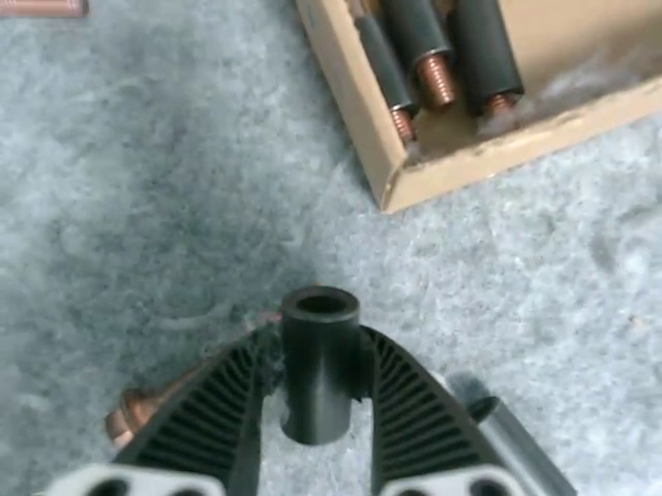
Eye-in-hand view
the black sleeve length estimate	1.5 in
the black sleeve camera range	4.3 in
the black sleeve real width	0.8 in
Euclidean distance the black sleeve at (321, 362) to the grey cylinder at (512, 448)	2.6 in
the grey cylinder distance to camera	5.3 in
